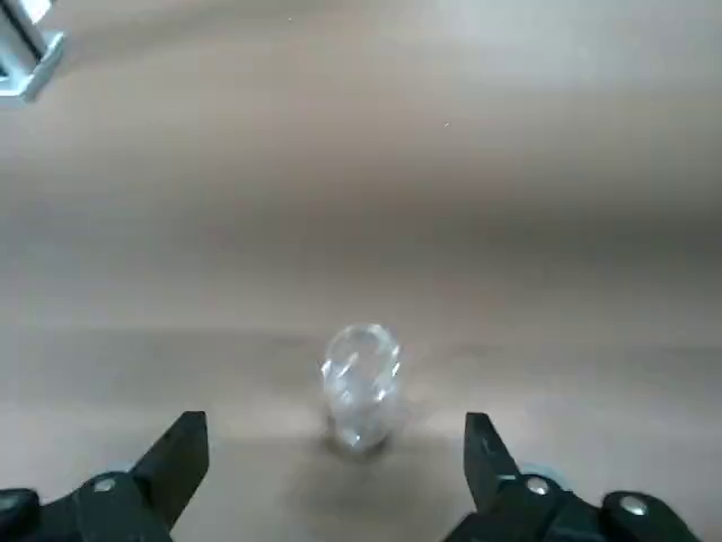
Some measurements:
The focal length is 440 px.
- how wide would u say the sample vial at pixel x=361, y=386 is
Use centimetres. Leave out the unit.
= 3.6
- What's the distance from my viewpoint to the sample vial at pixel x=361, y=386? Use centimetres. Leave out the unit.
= 20.4
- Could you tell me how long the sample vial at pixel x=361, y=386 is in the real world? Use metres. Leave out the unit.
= 0.060
